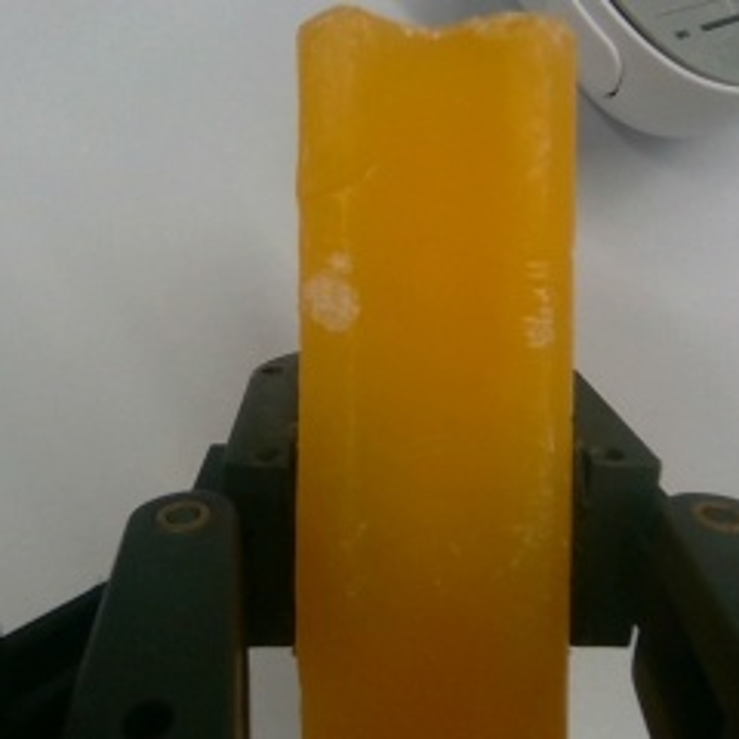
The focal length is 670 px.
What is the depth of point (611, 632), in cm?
7.9
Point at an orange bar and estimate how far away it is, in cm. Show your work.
Location: (438, 109)
Opposite edges: (304, 373), (572, 375)
Size in pixels = sqrt((572 - 304)^2 + (375 - 373)^2) = 268 px
Physical size ≈ 3.0 cm
Depth = focal length * physical size / size in pixels = 670 * 3.0 / 268 = 7.5 cm
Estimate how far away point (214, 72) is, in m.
0.225
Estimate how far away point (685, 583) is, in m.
0.064
